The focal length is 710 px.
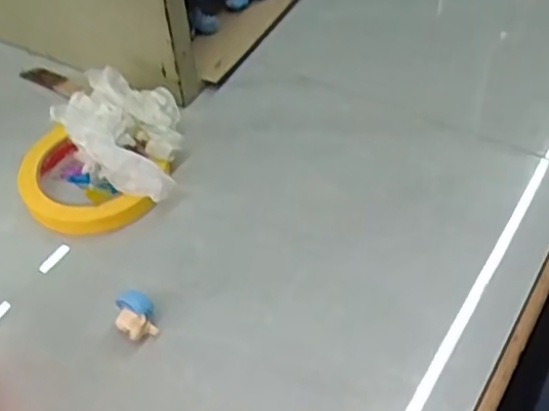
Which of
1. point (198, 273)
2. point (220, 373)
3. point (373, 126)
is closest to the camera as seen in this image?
point (220, 373)

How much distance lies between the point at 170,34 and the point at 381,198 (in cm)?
19.2

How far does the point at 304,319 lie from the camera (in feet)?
1.42

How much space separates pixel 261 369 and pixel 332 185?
156 mm

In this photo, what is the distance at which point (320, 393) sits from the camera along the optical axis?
401mm

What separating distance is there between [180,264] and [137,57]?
0.18 m

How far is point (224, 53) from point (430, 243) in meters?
0.23

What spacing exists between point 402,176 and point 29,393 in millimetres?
280

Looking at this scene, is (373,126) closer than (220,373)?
No

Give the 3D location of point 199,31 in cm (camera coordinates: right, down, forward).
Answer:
(-6.3, -14.6, 59.6)

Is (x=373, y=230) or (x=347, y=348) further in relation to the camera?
(x=373, y=230)

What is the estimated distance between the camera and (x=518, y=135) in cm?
99.3

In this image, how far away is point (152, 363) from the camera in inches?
16.46

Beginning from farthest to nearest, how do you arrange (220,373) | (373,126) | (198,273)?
(373,126) → (198,273) → (220,373)

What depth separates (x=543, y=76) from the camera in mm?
856

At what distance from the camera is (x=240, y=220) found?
486 mm

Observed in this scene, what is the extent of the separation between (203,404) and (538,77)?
2.086ft

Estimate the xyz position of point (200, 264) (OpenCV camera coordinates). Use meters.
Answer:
(-0.049, 0.039, 0.466)

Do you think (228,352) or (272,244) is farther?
(272,244)

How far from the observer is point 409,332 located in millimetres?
431

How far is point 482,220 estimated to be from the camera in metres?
0.50

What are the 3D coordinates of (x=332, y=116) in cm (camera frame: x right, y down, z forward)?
(4.5, -7.0, 55.5)

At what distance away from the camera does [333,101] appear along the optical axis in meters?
0.56
